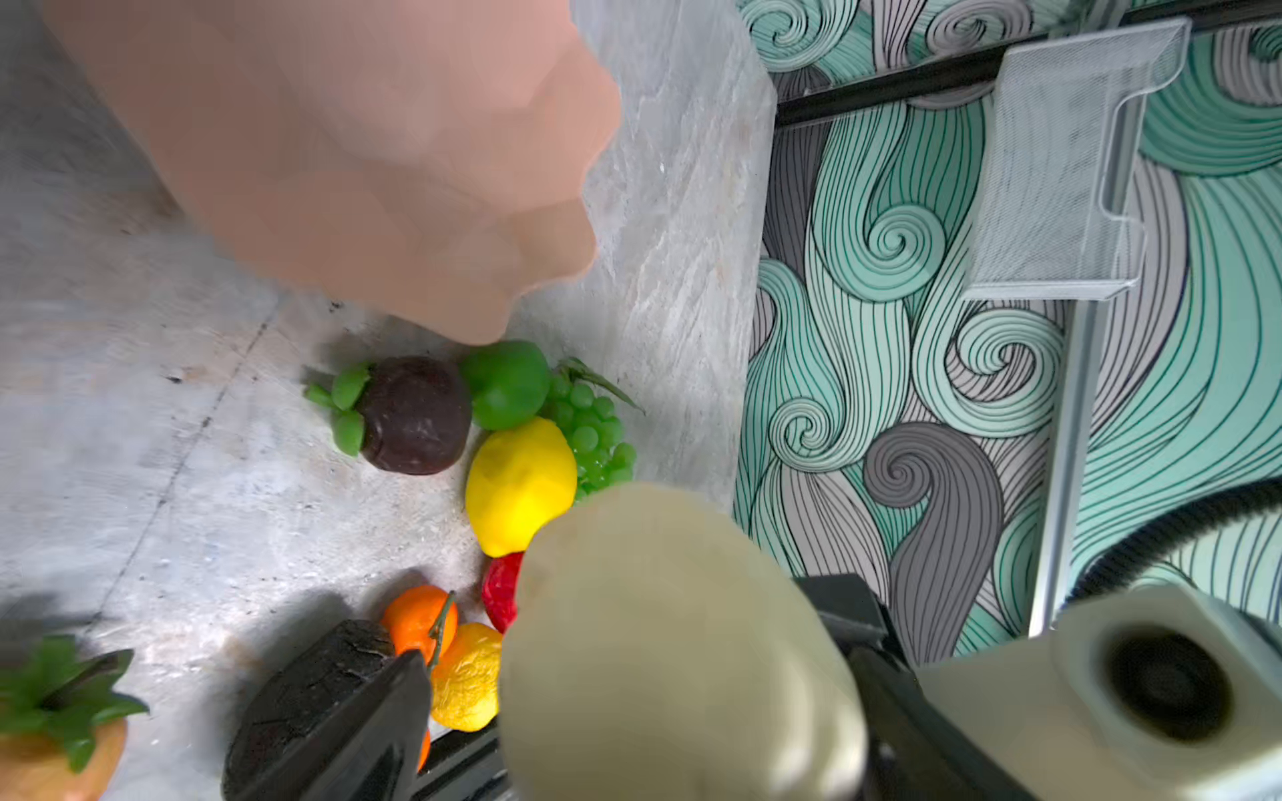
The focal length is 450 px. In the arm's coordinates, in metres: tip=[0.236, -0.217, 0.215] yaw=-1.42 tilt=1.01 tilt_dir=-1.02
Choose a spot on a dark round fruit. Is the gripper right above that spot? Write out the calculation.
Dark round fruit: at (416, 402)
Where the gripper would land: (258, 497)
Error right in the picture ≈ 0.047 m
Error up in the picture ≈ 0.040 m
Picture right, in the arm's axes = (cos(yaw), sin(yaw)) = (cos(-1.42), sin(-1.42)) = (0.150, -0.989)
Picture up, in the arm's axes = (-sin(yaw), cos(yaw)) = (0.989, 0.150)
Move = error right × picture right + error up × picture up = 0.047 × (0.150, -0.989) + 0.040 × (0.989, 0.150) = (0.047, -0.040) m
Target = tip + move = (0.236, -0.217) + (0.047, -0.040) = (0.283, -0.257) m
Length of the move = √(0.047² + (-0.040)²) = 0.062 m
Lined up (within 0.02 m)? 0.062 ≥ 0.02, so no
